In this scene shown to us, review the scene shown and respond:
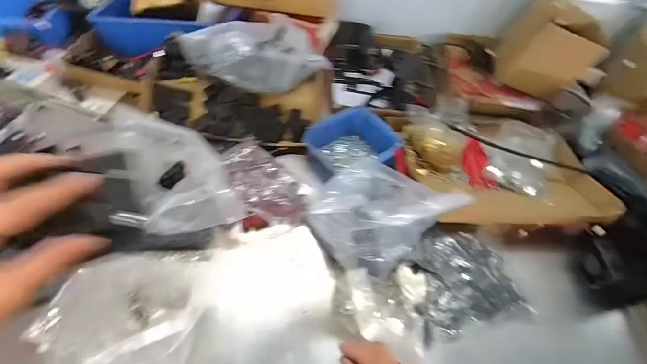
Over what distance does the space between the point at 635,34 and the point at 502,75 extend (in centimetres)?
40.7

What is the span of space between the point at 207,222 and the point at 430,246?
0.324m

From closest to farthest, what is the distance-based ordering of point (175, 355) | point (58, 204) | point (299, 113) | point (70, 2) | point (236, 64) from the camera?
point (58, 204) < point (175, 355) < point (236, 64) < point (299, 113) < point (70, 2)

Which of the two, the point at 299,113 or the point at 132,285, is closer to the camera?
the point at 132,285

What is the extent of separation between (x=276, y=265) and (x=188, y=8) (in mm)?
610

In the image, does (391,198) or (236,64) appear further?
(236,64)

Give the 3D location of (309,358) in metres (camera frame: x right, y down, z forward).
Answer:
(-0.018, 0.224, 0.391)

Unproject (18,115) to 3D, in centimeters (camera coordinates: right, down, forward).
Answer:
(-48.5, -10.6, 49.1)

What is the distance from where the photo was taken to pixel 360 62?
793 mm

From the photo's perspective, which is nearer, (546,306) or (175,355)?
(175,355)

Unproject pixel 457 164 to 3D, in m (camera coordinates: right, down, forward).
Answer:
(0.251, -0.032, 0.577)

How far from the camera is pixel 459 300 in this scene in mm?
430

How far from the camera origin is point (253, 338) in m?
0.396

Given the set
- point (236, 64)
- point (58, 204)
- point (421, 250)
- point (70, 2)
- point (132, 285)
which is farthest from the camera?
point (70, 2)

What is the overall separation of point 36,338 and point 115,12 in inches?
24.62

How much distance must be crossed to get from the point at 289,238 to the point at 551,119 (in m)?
0.636

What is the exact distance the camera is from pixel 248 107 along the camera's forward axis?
0.573 m

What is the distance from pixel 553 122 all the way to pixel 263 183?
0.636m

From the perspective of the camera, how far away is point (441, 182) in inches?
22.84

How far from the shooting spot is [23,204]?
211mm

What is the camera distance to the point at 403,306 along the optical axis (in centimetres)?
42.0

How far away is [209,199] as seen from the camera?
0.410m

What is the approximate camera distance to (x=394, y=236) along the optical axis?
0.406 meters
